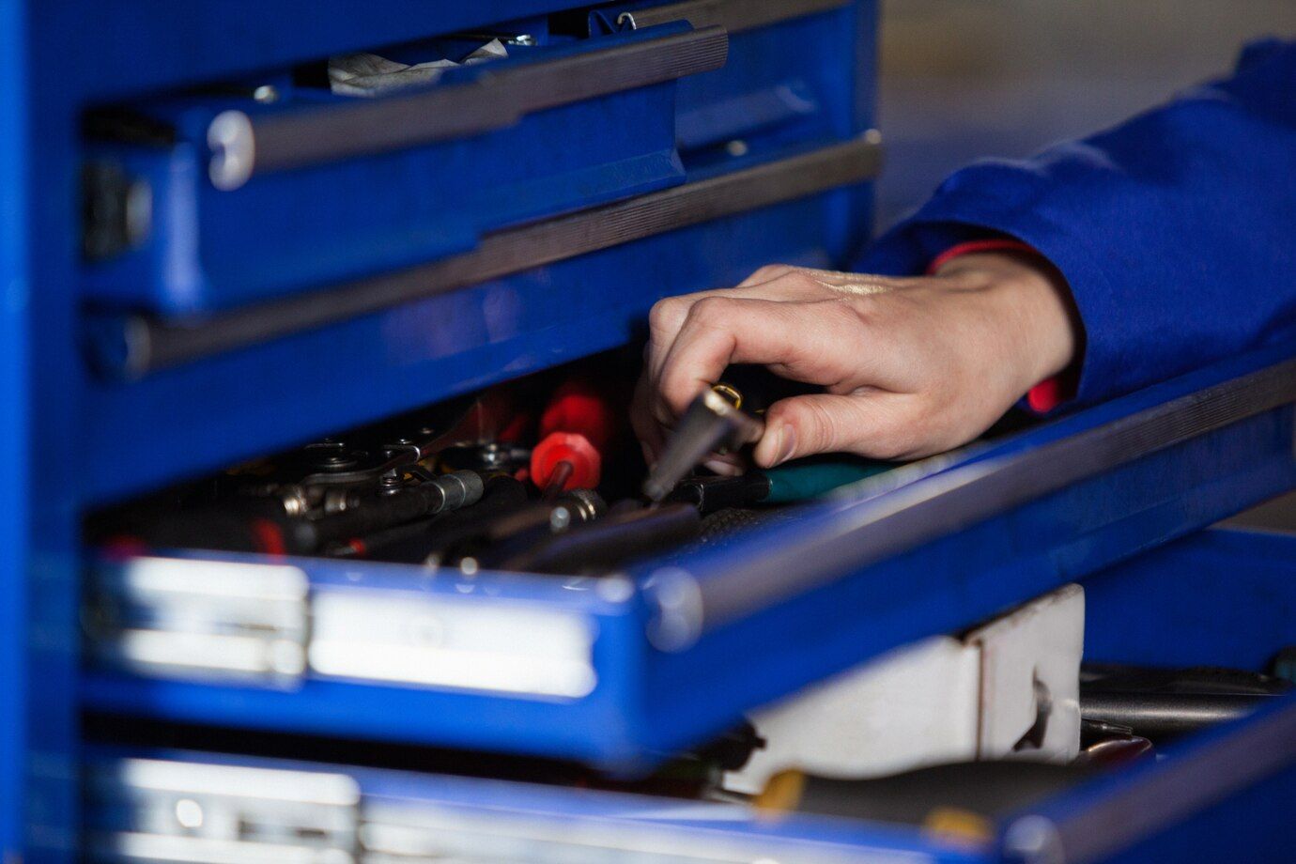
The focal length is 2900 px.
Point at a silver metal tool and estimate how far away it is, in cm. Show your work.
Pixel: (702, 438)
Edges: (644, 491), (742, 400)
Span in pixels = √((742 − 644)² + (491 − 400)²) = 134 px
True span ≈ 6.8 cm
Depth = focal length × true span / span in pixels = 2900 × 6.8 / 134 = 147.2 cm
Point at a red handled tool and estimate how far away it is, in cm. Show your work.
Pixel: (573, 438)
Edges: (553, 494), (590, 383)
Span in pixels = √((590 − 553)² + (494 − 383)²) = 117 px
True span ≈ 6.9 cm
Depth = focal length × true span / span in pixels = 2900 × 6.9 / 117 = 171.0 cm
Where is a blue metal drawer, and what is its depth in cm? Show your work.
Pixel: (445, 316)
Edges: (88, 433), (866, 187)
Span in pixels = √((866 − 88)² + (433 − 187)²) = 816 px
True span ≈ 42.1 cm
Depth = focal length × true span / span in pixels = 2900 × 42.1 / 816 = 149.6 cm
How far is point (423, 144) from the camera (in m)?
1.419
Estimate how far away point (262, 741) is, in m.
1.510
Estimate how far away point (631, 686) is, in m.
1.240
